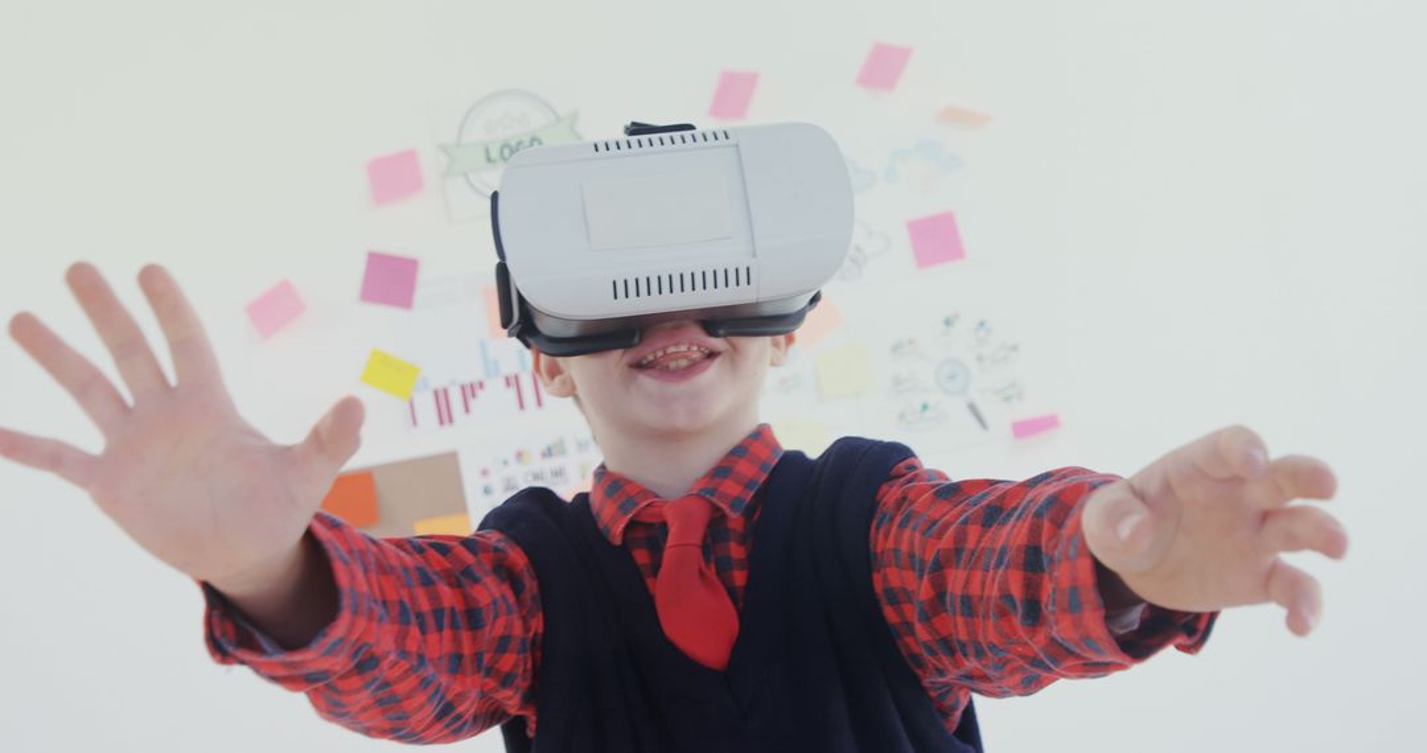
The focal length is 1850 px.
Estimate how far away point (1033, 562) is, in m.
0.889
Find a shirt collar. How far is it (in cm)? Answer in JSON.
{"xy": [710, 485], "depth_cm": 107.0}
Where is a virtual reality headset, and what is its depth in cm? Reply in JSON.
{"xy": [667, 234], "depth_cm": 97.9}
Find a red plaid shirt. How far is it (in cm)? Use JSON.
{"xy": [922, 547], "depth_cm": 98.2}
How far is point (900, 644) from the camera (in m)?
1.039
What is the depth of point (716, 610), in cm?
103.4
